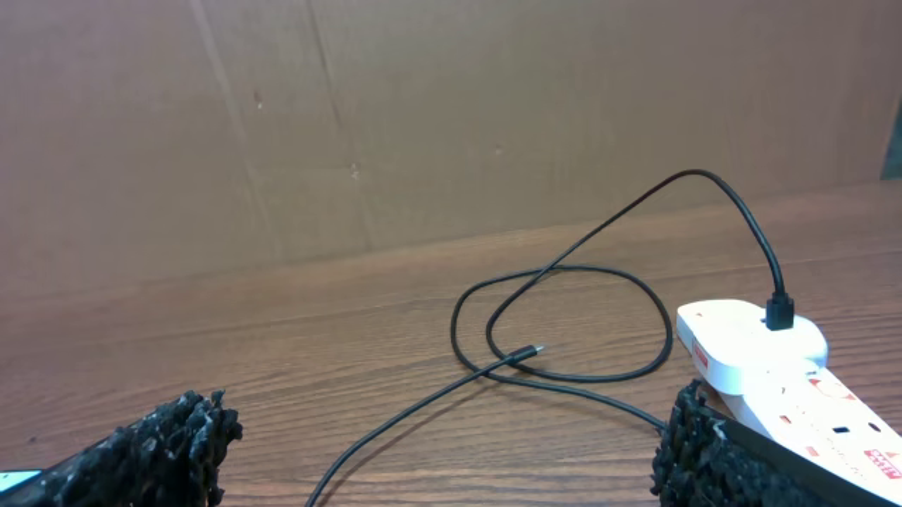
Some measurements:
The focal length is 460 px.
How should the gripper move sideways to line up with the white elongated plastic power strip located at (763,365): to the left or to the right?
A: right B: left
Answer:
A: right
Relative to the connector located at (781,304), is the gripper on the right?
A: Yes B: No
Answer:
B: No
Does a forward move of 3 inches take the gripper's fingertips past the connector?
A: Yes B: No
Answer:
B: No
